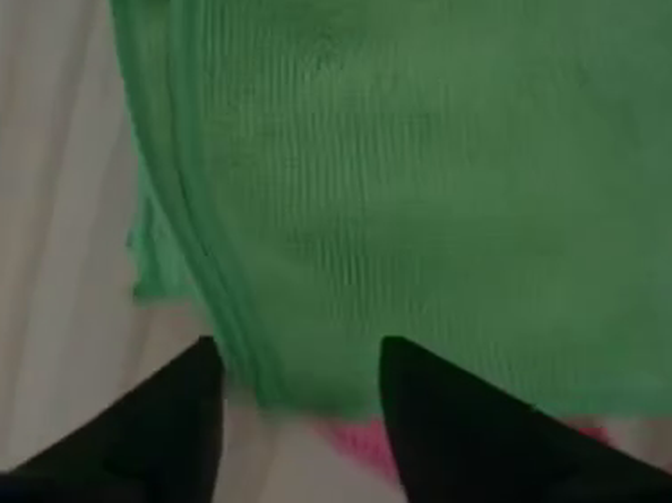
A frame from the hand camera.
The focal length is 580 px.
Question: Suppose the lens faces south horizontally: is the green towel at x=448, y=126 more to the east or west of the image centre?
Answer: west

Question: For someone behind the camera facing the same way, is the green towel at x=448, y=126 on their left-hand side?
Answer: no

